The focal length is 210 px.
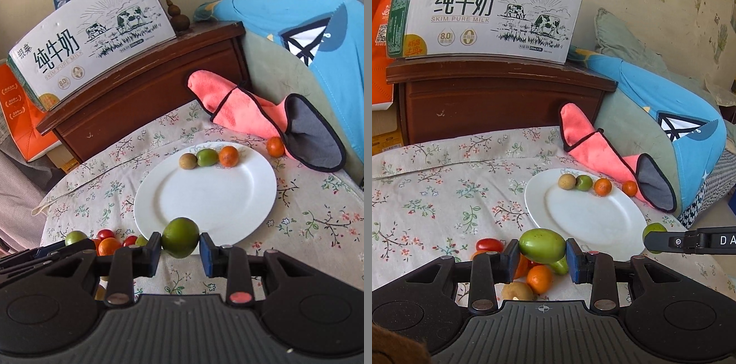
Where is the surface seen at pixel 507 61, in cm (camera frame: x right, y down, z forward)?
(-7.8, -21.4, 31.8)

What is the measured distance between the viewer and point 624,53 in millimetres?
659

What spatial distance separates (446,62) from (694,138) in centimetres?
45.5

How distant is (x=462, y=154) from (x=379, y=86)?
0.780ft

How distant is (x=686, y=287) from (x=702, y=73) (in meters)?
1.98

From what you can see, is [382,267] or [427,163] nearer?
[382,267]

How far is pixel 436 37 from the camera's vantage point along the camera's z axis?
25.5 centimetres

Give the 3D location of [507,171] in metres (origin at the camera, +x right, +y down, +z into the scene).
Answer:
(-0.080, -0.018, 0.356)

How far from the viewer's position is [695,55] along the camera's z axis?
1118 millimetres

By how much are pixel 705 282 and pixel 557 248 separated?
1.049ft

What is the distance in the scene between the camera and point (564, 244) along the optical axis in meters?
0.14

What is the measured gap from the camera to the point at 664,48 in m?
0.94

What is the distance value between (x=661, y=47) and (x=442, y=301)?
137.9cm

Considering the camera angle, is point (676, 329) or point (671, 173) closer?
point (676, 329)

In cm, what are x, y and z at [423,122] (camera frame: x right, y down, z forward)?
(-22.6, -10.8, 30.4)

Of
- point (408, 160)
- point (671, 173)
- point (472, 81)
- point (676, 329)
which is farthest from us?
point (671, 173)

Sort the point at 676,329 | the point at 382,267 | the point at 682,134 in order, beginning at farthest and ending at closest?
the point at 682,134
the point at 382,267
the point at 676,329

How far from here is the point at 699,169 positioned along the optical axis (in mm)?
342

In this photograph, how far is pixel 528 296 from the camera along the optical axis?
0.18m

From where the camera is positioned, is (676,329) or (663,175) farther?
(663,175)

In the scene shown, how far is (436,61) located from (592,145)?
353 millimetres

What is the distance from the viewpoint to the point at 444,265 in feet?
0.27

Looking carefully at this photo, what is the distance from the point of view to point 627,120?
46.9 centimetres
